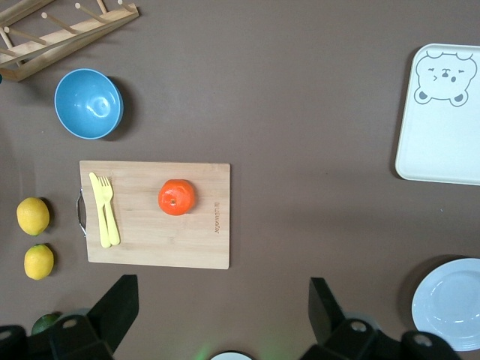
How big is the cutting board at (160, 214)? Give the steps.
True size ~ 32.2 cm
Edges: (86, 213), (228, 216)
Size in the image = sqrt((228 - 86)**2 + (216 - 213)**2) = 142 px
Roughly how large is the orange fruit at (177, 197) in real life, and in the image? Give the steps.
True size ~ 7.2 cm
Edges: (158, 197), (195, 197)
Size in the image = 195 - 158 = 37 px
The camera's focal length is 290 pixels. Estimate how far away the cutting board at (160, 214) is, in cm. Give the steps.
Depth = focal length * true size / size in the image = 290 * 32.2 / 142 = 65.8 cm
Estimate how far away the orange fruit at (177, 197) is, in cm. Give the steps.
Depth = focal length * true size / size in the image = 290 * 7.2 / 37 = 56.4 cm
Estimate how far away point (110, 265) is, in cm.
68.1
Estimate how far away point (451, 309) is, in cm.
65.0
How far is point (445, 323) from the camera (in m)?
0.655
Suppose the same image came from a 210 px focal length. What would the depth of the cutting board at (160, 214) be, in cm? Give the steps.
Depth = focal length * true size / size in the image = 210 * 32.2 / 142 = 47.6 cm
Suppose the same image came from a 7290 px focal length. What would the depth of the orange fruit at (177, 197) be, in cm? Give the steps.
Depth = focal length * true size / size in the image = 7290 * 7.2 / 37 = 1418.6 cm
